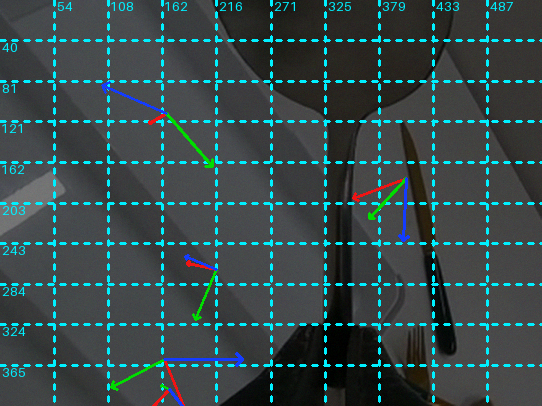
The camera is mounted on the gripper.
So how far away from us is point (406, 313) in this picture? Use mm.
464 millimetres

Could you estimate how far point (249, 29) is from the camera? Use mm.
120 millimetres

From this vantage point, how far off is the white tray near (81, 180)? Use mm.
344 millimetres

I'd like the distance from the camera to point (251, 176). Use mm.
411 millimetres

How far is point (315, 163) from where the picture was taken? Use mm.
402 millimetres

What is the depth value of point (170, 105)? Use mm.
390 millimetres

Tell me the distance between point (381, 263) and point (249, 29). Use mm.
312 millimetres

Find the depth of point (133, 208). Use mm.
356 millimetres

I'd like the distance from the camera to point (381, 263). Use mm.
413 millimetres

